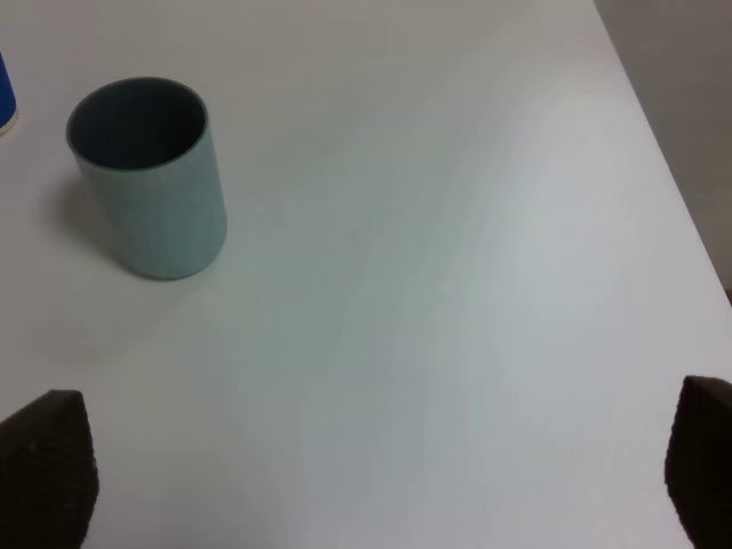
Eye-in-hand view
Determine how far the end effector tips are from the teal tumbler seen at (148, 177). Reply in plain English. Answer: The distance separating the teal tumbler seen at (148, 177) from the fingertips is 0.229 m.
